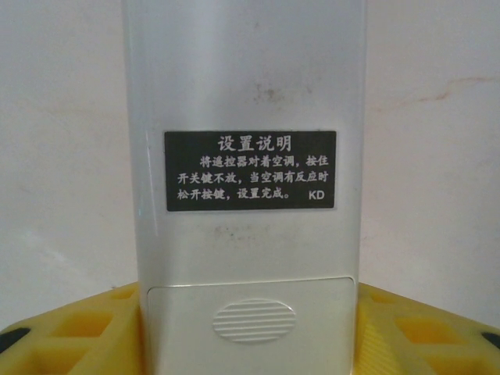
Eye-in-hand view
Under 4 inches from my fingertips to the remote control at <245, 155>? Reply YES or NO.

YES

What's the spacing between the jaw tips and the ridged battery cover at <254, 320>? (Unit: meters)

Close to 0.023 meters.

